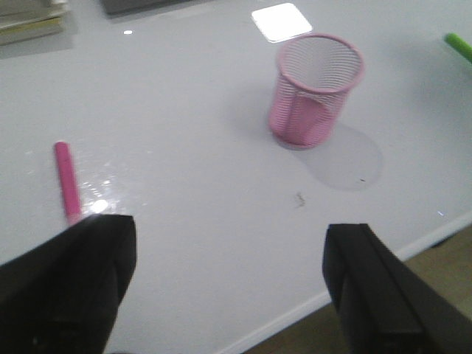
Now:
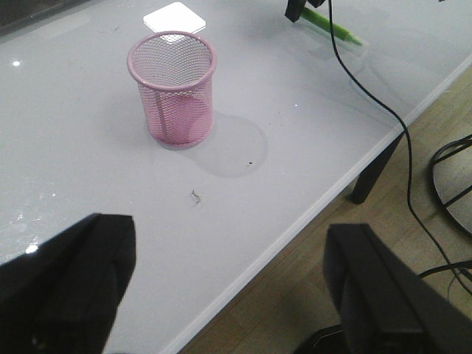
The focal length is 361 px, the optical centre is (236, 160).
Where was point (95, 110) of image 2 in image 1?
[222, 93]
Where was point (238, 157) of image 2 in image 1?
[351, 171]
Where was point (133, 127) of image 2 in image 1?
[254, 117]
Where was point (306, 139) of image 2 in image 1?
[428, 171]
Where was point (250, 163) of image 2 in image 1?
[361, 180]
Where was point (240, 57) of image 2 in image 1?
[372, 71]
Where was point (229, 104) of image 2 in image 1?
[351, 116]
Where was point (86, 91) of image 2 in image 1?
[217, 74]
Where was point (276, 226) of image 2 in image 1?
hidden
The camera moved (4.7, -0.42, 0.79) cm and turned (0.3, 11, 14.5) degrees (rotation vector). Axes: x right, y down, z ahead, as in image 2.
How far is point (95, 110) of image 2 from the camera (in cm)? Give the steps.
In image 1: (222, 93)
Lens distortion: small
Without the rotation = (222, 93) rotated by (-0.3, -11, -14.5) degrees = (135, 108)
Disparity in x = 135 - 95 = 40 px
Pixels from centre = 135 - 236 = -101 px
Depth = (focal length · move right - pixels from centre · move ahead) / disparity = (361 · 4.7 - (-101) · 0.79) / 40 = (1696.7 - (-79.79)) / 40 = 1776.49 / 40 = 44.4 cm
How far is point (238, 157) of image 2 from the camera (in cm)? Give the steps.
In image 1: (351, 171)
Lens distortion: small
Without the rotation = (351, 171) rotated by (-0.3, -11, -14.5) degrees = (278, 153)
Disparity in x = 278 - 238 = 40 px
Pixels from centre = 278 - 236 = 42 px
Depth = (focal length · move right - pixels from centre · move ahead) / disparity = (361 · 4.7 - 42 · 0.79) / 40 = (1696.7 - 33.18) / 40 = 1663.52 / 40 = 41.6 cm
